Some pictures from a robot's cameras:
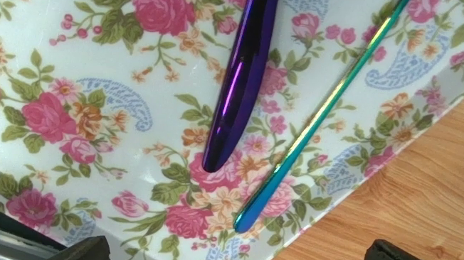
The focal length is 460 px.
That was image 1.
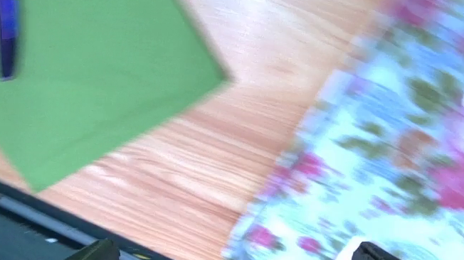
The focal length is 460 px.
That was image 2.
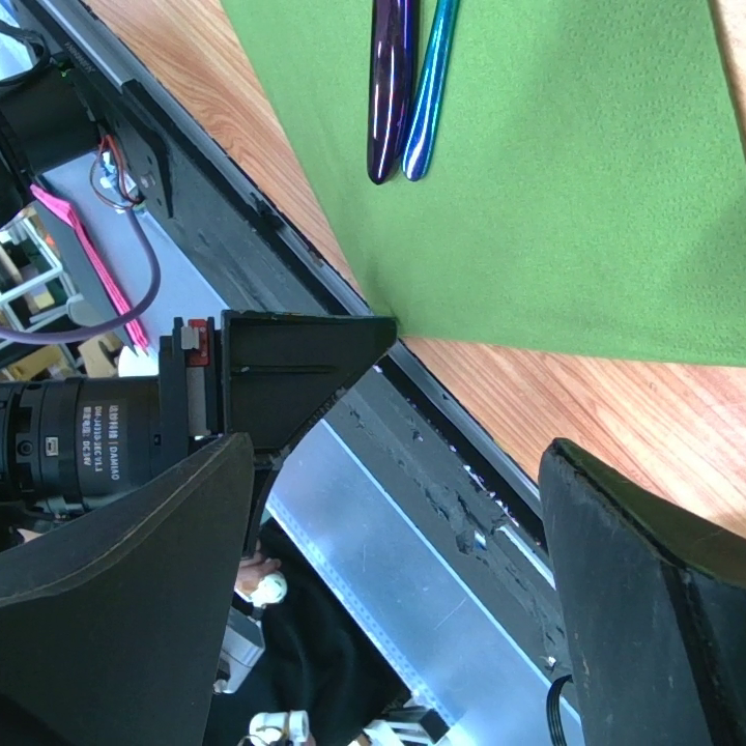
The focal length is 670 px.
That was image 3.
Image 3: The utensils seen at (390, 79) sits 12.7cm from the gripper's fingertips.
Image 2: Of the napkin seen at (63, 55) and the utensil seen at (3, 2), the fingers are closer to the napkin.
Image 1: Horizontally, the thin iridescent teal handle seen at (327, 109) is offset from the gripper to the right.
